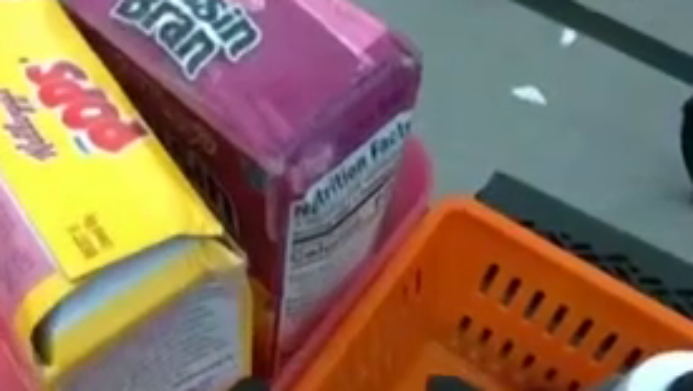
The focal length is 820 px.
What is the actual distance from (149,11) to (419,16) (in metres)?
1.473

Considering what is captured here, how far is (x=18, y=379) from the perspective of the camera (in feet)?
0.780

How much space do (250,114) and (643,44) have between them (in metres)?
1.566

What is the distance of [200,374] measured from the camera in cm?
15.7

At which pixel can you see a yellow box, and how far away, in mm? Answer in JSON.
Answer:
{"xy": [74, 271], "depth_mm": 116}

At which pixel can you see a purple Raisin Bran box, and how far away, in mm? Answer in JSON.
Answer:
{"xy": [260, 51], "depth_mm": 150}

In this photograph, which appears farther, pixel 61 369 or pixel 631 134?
pixel 631 134

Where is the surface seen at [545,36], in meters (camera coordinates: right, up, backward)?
(0.361, 0.288, -1.579)

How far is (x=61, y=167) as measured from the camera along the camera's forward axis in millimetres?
126

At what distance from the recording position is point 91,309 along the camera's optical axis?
0.387 feet

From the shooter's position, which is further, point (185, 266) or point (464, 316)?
point (464, 316)

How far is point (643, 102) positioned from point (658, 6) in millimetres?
259

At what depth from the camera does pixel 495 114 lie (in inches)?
57.40

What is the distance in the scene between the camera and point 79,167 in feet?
0.415

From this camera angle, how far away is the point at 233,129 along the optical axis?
0.471 feet

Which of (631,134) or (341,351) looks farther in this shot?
(631,134)

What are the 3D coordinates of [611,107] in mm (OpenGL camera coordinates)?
(454, 149, -1488)

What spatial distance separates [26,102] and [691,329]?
16.0 centimetres

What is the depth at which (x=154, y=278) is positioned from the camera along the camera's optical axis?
4.86 inches
